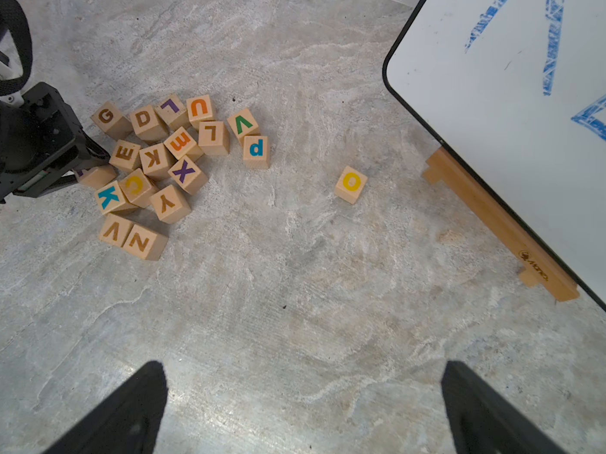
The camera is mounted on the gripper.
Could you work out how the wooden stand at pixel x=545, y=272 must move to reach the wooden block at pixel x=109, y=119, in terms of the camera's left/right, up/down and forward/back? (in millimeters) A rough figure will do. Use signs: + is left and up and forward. +486, +163, +61
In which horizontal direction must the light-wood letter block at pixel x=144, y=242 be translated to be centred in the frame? right
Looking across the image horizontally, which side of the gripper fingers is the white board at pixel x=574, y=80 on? right
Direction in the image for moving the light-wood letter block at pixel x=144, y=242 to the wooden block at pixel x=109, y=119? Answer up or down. up
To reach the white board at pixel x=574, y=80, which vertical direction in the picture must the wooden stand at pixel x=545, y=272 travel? up
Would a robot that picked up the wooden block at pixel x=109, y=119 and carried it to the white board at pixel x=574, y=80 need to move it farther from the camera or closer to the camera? closer
